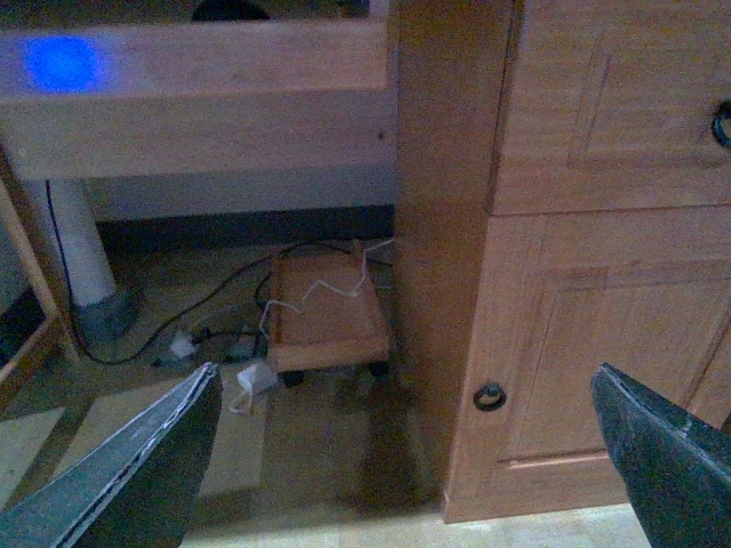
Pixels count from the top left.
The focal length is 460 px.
How far into the scene is the point at x=708, y=106, counting from the camera?
a. 0.839 m
b. 1.783 m
c. 0.395 m
d. 0.186 m
Answer: c.
Relative to the camera, is the point at x=650, y=263 nearer than the point at x=345, y=289?
a. No
b. Yes
Answer: b.
Which one's further back, the point at x=589, y=219 or the point at x=260, y=381?
a. the point at x=589, y=219
b. the point at x=260, y=381
Answer: b.
